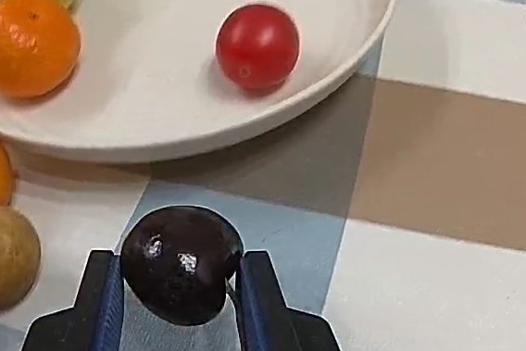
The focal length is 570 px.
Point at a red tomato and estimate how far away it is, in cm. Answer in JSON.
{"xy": [260, 36], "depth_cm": 18.6}
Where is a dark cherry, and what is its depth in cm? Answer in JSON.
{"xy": [178, 257], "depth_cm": 11.5}
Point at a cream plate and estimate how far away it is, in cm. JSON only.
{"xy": [147, 90], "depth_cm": 21.4}
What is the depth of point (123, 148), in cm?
16.3
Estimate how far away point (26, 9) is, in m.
0.205
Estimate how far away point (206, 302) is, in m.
0.114
